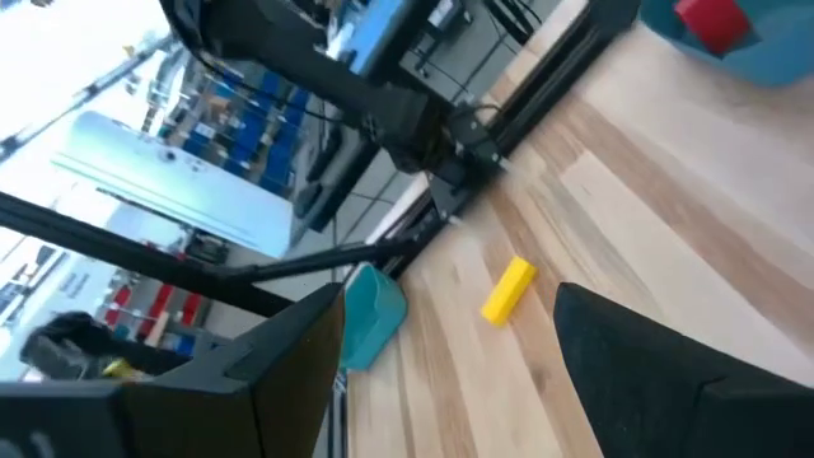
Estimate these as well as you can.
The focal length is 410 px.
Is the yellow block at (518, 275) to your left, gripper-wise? no
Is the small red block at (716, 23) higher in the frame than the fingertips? Yes.
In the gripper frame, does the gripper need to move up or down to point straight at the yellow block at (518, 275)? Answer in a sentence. In the end effector's frame, the vertical direction toward the yellow block at (518, 275) is down.
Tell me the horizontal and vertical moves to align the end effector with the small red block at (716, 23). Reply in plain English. 240 mm to the right and 99 mm up, then it's aligned.
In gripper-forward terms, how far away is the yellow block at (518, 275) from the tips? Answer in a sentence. It's 296 mm.
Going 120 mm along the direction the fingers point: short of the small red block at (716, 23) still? yes
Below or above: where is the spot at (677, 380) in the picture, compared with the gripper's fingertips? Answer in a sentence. The spot at (677, 380) appears below the gripper's fingertips in the picture.
